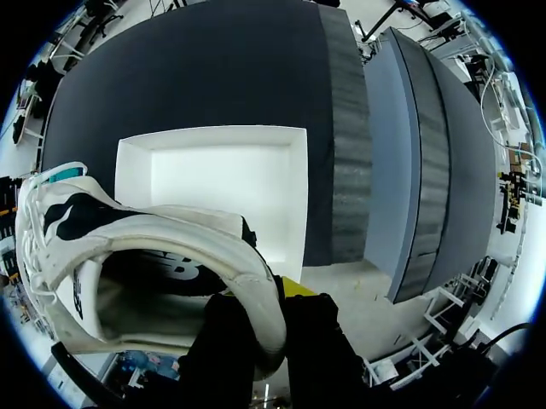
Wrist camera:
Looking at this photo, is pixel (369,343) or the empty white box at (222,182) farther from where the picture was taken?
pixel (369,343)
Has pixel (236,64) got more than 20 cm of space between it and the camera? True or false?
true
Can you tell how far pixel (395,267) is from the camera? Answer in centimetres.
around 58.5 cm
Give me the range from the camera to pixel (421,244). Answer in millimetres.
around 513 mm
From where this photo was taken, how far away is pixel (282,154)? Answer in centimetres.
around 41.9 cm
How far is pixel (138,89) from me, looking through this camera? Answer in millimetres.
around 351 mm
